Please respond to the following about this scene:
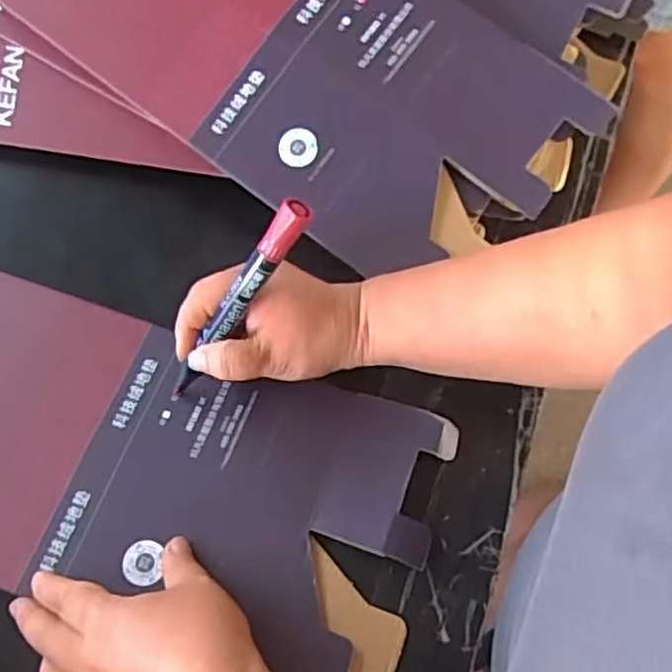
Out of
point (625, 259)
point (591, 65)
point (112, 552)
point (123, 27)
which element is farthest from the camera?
point (591, 65)

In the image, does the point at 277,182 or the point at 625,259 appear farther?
the point at 277,182

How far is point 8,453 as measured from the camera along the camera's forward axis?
449mm

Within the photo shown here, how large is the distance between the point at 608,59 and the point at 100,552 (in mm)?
533

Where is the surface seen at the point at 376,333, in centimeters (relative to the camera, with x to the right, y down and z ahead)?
(2.4, -0.1, 42.0)

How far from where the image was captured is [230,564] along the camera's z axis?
0.417 metres

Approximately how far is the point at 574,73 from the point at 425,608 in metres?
0.376

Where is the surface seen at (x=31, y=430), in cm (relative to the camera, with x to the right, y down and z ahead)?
(-20.4, 6.4, 45.6)

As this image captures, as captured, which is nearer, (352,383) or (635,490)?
(635,490)

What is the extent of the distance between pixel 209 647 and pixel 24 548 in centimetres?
15.9

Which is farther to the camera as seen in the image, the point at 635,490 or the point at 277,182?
the point at 277,182

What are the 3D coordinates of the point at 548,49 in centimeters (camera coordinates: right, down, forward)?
(14.9, -20.0, 51.9)

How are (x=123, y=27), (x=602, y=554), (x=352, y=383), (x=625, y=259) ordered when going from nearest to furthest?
(x=602, y=554) → (x=625, y=259) → (x=352, y=383) → (x=123, y=27)

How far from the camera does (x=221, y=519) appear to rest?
1.409 feet

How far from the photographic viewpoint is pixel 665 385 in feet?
0.789

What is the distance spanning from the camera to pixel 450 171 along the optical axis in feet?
1.647

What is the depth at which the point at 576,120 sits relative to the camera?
503 mm

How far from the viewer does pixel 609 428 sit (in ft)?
0.845

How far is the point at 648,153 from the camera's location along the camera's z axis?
1255 millimetres

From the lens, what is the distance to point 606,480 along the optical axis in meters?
0.243

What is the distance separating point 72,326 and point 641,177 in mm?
1124

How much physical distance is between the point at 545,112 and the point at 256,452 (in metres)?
0.307

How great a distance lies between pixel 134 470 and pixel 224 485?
0.194 feet
